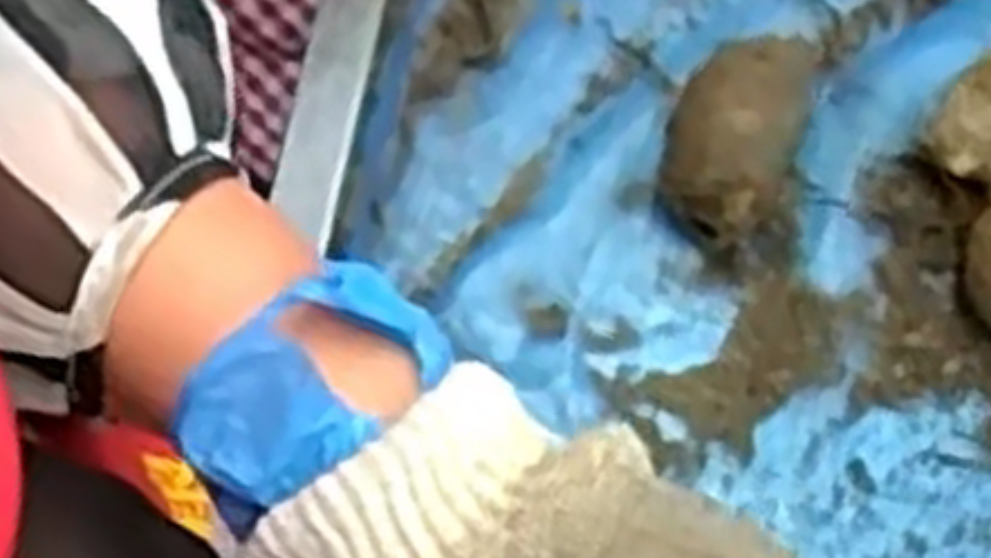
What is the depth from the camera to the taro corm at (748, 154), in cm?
53.3
